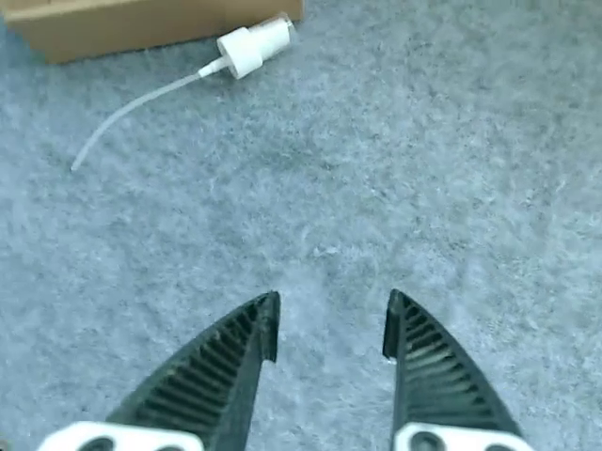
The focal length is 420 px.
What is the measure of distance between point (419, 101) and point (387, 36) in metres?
0.045

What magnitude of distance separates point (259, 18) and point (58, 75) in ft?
0.404

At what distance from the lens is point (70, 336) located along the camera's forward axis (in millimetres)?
221

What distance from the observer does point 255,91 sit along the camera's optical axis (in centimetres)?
24.6

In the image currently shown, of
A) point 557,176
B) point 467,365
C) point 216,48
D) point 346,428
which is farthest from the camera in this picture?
point 216,48

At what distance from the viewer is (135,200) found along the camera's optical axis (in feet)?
0.769

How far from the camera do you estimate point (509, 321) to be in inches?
8.53

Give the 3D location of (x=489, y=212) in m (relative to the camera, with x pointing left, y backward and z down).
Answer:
(-0.095, -0.228, -0.007)

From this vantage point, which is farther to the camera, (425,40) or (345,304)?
(425,40)

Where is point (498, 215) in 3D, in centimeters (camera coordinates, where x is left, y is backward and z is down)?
(-10.0, -22.8, -0.6)

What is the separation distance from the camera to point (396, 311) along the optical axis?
0.390 ft

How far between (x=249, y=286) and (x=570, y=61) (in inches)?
8.82

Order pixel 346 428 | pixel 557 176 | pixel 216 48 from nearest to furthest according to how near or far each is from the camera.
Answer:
pixel 346 428 → pixel 557 176 → pixel 216 48

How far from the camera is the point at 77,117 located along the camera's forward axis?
245 mm

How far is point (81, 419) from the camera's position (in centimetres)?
21.2

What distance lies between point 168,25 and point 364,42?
11.2 centimetres

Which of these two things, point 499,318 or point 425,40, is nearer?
point 499,318

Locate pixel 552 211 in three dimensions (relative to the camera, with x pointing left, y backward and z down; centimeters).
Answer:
(-12.9, -22.8, -0.8)

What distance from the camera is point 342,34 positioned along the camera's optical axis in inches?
9.95

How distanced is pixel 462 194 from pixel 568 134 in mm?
70

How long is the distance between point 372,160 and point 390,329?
134 mm

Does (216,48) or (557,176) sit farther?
(216,48)

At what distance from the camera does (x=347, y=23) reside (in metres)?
0.254
